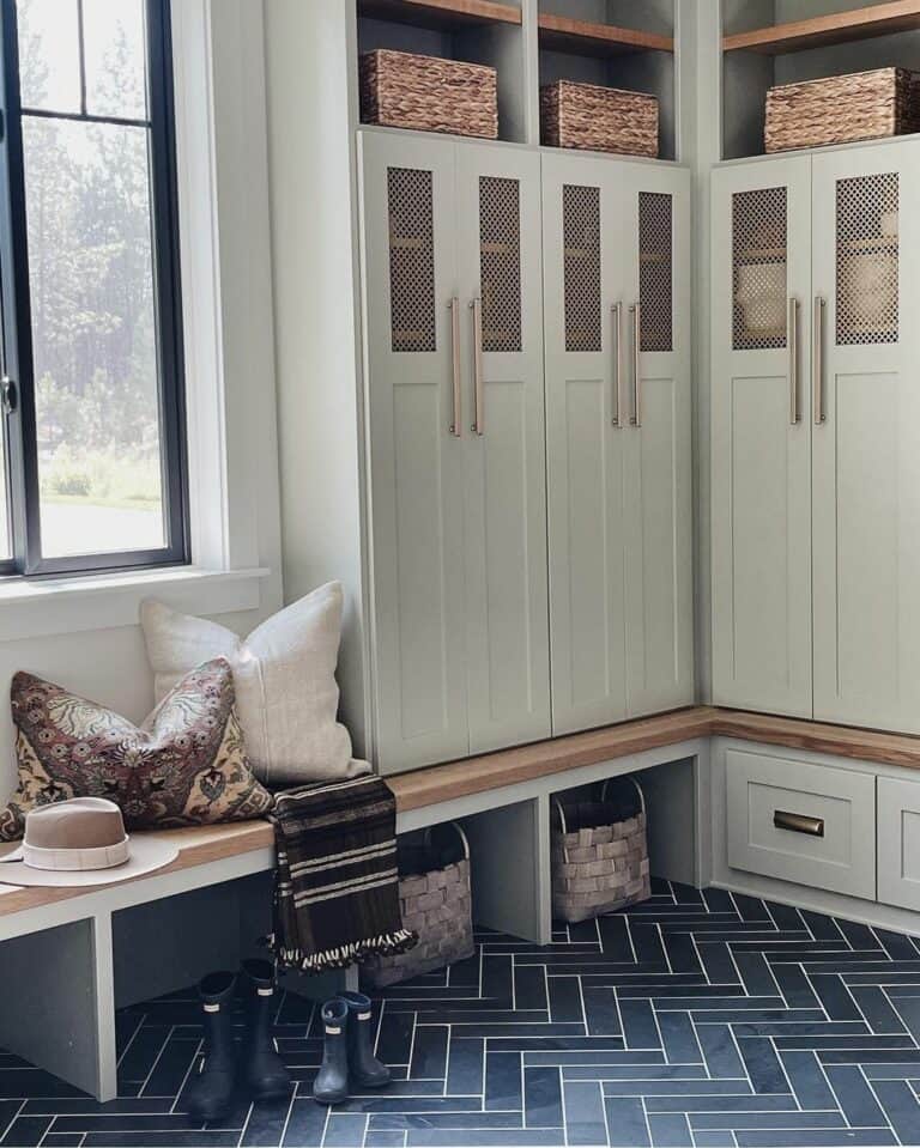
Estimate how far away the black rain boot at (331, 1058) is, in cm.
347.9
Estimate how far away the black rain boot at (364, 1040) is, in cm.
352.9
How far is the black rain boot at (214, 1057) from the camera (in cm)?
347.7
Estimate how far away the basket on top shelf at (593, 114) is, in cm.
454.3
